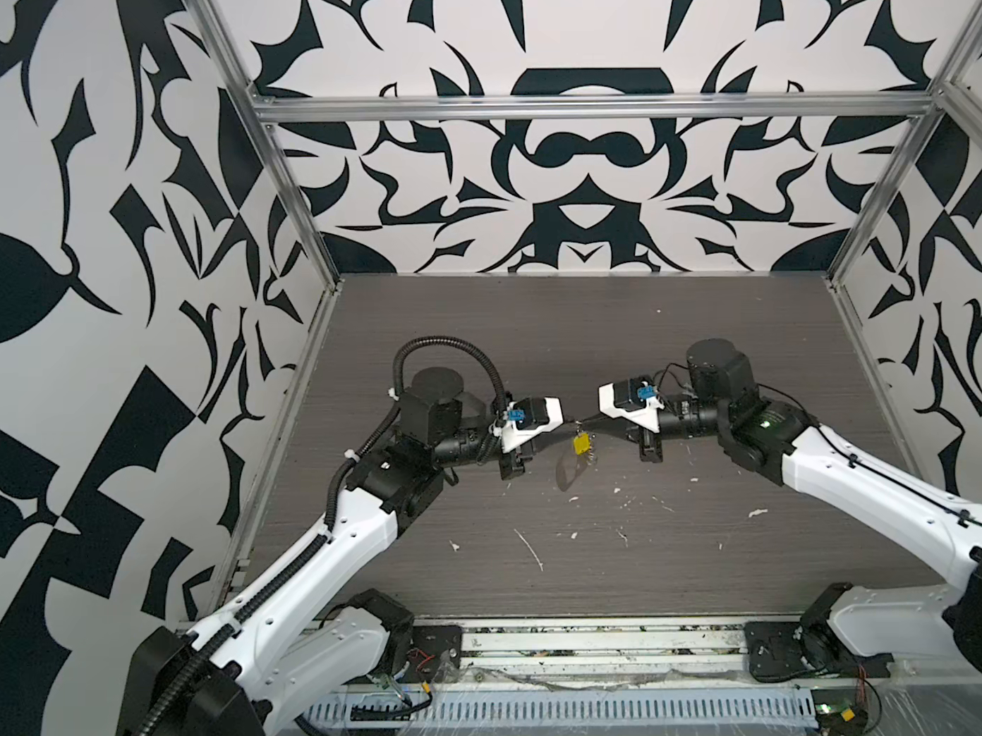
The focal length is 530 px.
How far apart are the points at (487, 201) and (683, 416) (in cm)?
68.3
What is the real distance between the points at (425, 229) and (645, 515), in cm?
74.2
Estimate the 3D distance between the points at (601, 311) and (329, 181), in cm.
63.0
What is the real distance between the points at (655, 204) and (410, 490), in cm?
79.9
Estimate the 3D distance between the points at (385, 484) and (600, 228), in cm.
77.0
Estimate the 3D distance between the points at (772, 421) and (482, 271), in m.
0.827
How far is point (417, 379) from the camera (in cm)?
59.0
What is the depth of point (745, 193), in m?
1.125
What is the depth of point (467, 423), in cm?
63.3
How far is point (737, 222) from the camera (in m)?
1.180
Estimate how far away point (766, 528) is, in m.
0.880
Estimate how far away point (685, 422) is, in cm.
64.8
